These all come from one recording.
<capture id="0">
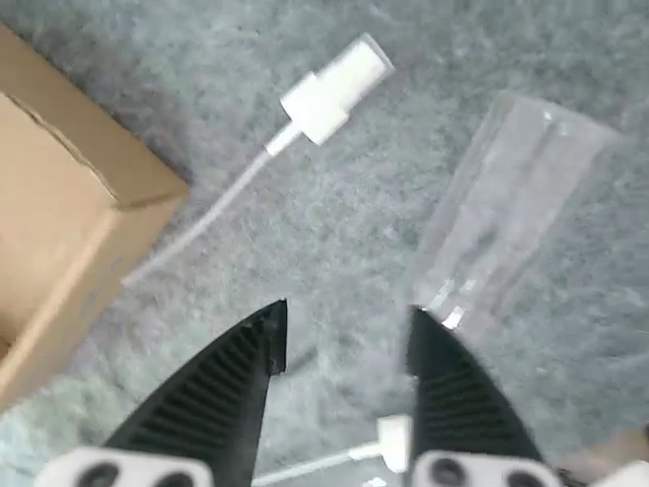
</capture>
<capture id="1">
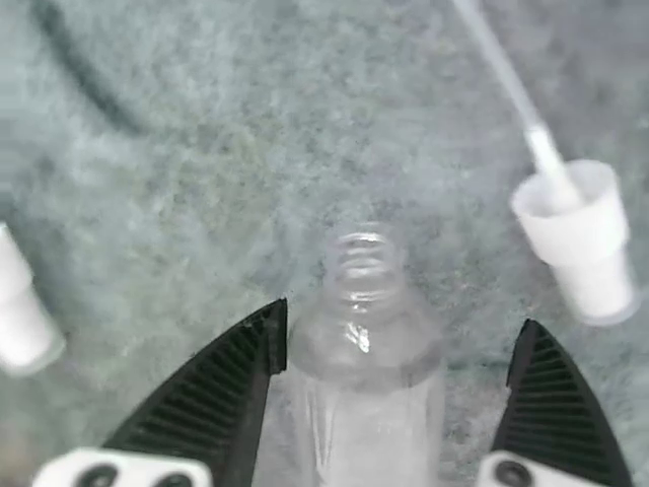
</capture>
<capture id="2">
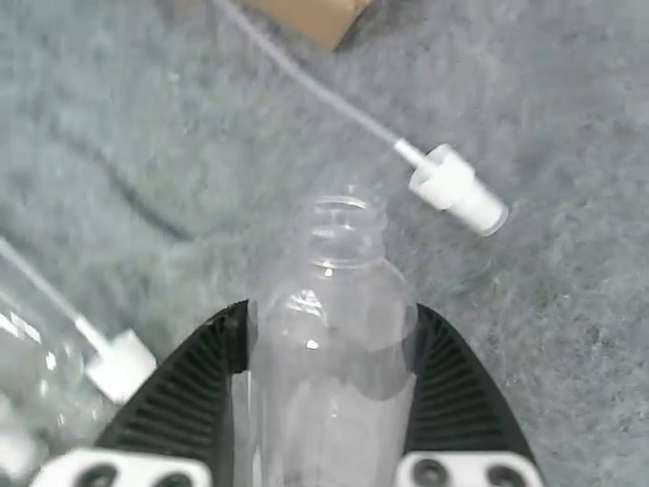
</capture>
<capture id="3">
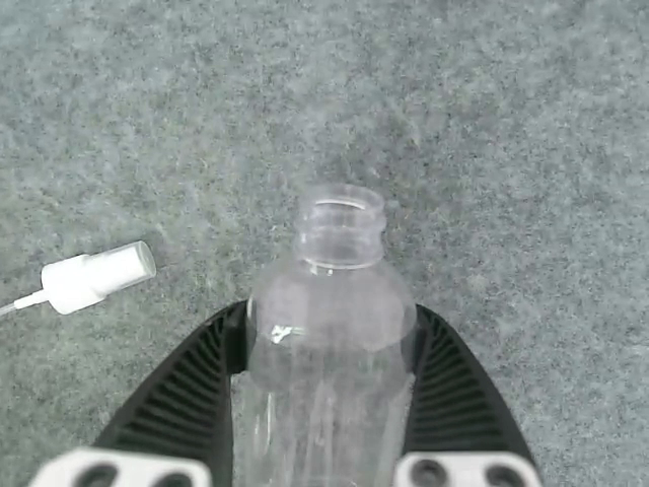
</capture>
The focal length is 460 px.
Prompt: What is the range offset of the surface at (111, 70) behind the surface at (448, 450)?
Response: 146 mm

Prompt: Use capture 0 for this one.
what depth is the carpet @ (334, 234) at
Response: 210 mm

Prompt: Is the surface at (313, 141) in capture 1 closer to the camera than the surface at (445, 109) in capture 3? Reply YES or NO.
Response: YES

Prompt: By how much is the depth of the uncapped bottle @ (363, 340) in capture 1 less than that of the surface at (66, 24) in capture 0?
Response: 69 mm

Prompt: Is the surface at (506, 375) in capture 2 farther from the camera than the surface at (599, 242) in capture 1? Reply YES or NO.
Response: YES

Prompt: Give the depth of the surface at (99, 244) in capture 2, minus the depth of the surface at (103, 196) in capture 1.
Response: 68 mm

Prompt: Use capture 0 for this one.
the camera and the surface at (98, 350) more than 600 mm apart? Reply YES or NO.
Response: NO

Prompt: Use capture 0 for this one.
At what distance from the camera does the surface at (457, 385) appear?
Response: 98 mm

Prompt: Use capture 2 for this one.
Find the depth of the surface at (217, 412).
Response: 92 mm

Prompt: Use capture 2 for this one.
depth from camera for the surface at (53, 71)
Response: 186 mm

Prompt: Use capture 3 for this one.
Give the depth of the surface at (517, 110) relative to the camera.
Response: 230 mm

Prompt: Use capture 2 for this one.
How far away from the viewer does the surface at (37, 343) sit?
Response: 199 mm

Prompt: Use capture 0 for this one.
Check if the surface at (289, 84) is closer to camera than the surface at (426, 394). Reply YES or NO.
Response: NO

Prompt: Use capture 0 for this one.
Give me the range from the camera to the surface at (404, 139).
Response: 192 mm

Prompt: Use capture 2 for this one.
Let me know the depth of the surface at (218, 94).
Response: 196 mm

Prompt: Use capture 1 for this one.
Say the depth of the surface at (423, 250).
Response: 138 mm

